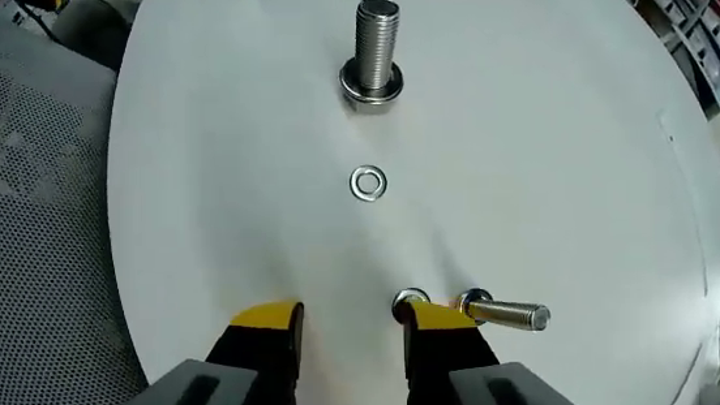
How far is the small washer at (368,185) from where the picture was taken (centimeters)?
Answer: 14.6 cm
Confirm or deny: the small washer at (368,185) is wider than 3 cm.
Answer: no
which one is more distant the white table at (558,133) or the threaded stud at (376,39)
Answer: the white table
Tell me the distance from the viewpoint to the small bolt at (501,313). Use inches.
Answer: 3.4 in
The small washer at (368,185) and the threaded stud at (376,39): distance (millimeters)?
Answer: 75 mm
